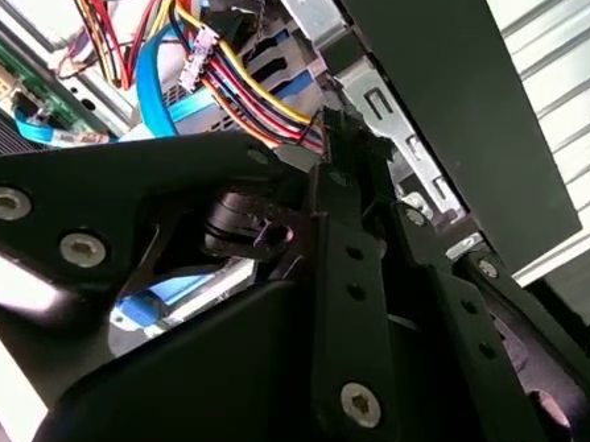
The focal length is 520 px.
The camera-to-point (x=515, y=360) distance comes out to 4 in.
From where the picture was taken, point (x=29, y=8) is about 11 in away.
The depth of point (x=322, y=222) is 4 in.
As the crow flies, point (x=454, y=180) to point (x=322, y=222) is 4 in.
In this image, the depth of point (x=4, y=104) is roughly 11 in.
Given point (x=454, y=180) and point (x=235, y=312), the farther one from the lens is point (x=454, y=180).
